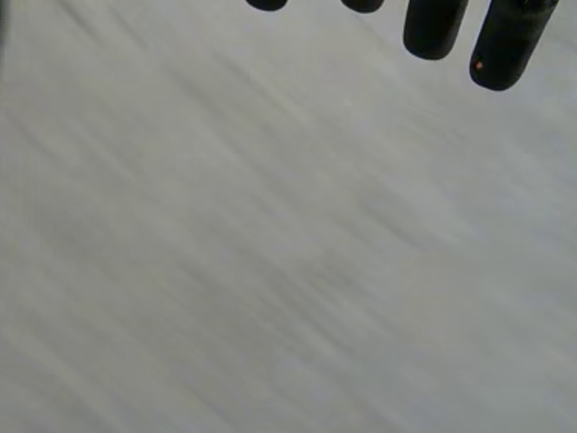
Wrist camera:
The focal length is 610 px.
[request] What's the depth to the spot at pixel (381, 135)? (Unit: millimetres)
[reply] 714 mm
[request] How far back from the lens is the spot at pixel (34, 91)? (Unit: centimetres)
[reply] 58 cm
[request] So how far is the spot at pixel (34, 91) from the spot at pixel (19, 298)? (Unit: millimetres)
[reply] 203 mm
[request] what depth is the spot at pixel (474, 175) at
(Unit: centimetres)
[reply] 76 cm
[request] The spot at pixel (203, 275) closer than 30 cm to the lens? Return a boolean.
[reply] False
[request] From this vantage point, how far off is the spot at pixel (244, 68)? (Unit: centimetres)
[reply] 66 cm
